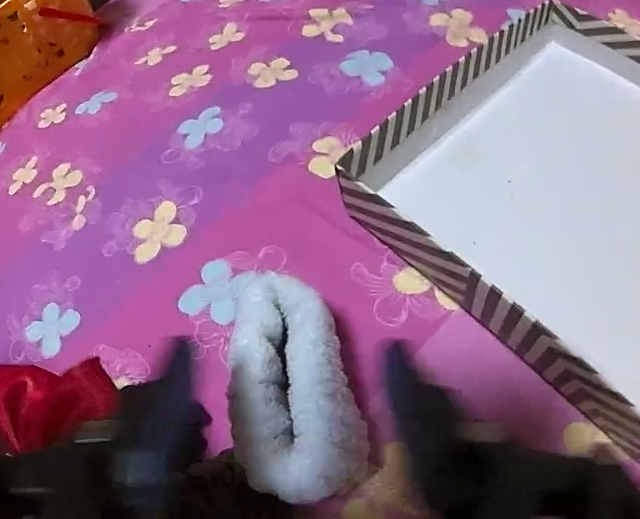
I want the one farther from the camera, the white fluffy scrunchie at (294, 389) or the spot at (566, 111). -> The spot at (566, 111).
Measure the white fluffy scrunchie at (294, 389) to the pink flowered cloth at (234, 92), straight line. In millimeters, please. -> 240 mm.
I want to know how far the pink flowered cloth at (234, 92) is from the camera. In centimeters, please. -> 30.1 cm.
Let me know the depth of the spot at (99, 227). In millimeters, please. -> 256 mm.
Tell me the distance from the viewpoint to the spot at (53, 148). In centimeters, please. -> 32.1 cm.
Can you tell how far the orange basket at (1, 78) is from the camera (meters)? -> 0.351 m.
